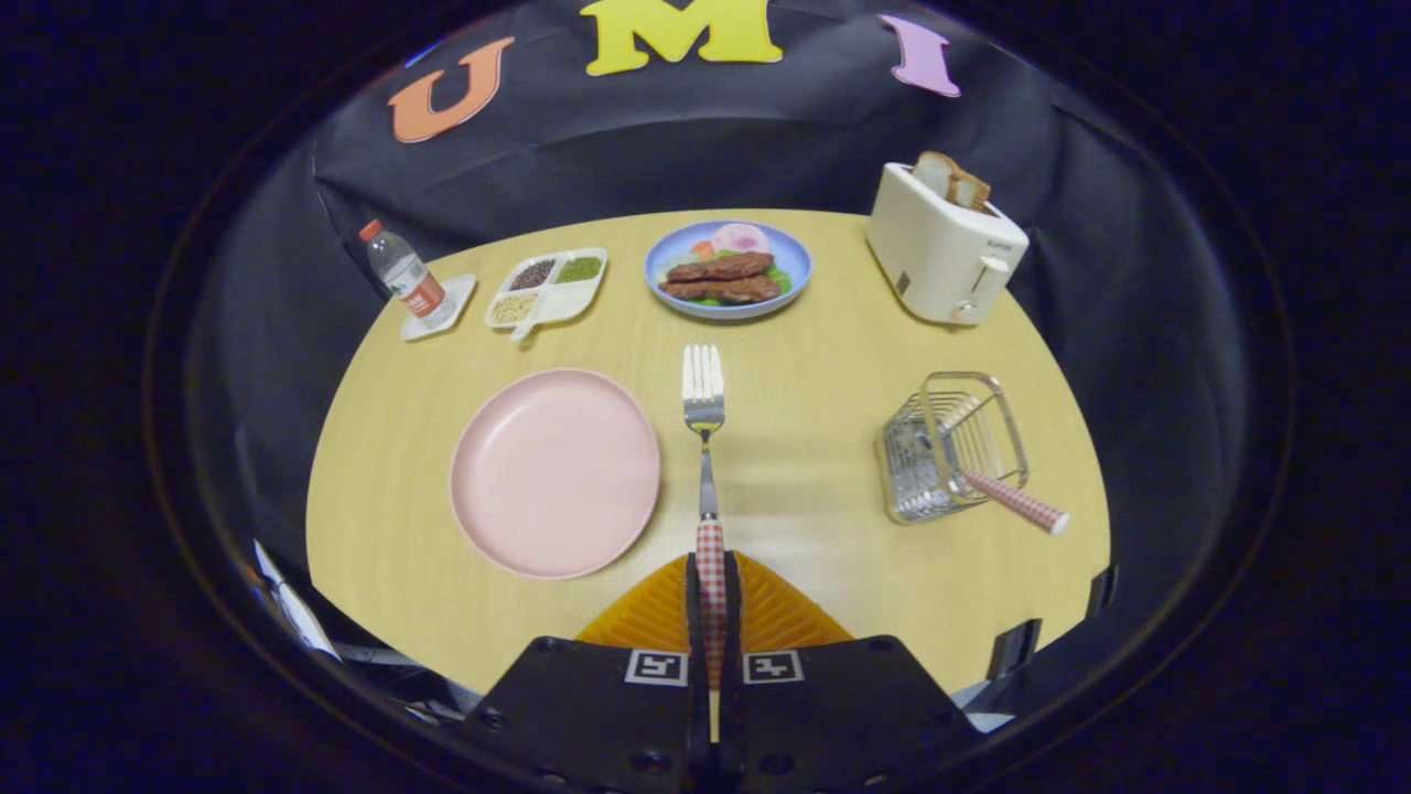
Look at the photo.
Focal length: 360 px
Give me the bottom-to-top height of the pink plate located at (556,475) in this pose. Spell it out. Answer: Two centimetres.
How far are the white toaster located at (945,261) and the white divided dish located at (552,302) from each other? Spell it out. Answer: Forty-six centimetres.
